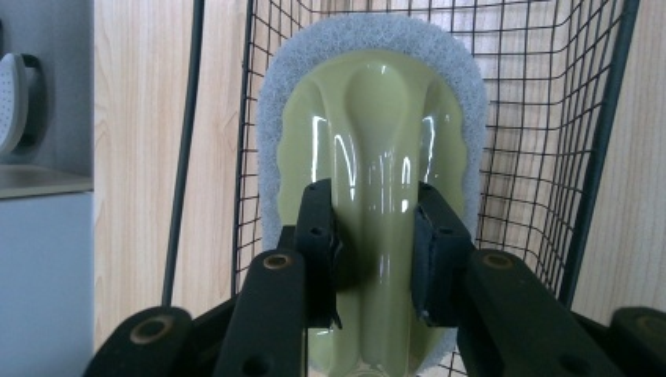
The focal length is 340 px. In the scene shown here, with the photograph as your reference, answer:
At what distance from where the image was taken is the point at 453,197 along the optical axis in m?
0.125

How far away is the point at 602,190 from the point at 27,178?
1604mm

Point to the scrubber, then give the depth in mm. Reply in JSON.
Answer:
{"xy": [369, 157], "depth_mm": 87}

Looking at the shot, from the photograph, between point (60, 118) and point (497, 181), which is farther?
point (60, 118)

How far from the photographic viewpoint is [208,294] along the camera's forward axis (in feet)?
0.995

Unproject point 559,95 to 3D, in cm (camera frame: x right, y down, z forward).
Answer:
(11.9, -4.9, 17.8)

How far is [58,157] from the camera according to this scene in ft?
4.554

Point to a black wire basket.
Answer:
[550, 118]

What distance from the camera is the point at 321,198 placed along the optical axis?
9.2 cm

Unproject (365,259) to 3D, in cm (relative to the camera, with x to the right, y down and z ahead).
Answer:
(0.8, 1.8, 8.8)

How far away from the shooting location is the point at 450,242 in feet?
0.250

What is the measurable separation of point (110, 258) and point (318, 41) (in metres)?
0.363

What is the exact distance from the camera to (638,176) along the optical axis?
16.8cm

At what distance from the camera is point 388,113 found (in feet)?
0.284

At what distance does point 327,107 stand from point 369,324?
0.057 m

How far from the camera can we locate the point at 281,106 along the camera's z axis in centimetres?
11.8

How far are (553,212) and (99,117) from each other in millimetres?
400

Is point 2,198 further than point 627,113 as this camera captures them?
Yes
